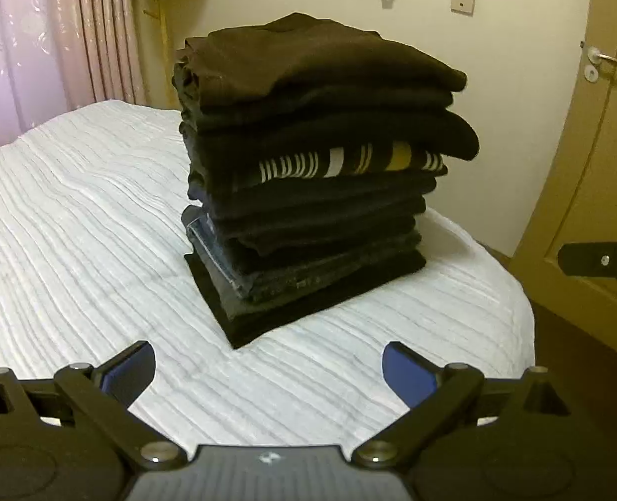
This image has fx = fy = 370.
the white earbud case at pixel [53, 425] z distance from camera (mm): not found
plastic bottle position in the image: not in the image
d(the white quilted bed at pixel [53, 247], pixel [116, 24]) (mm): 1567
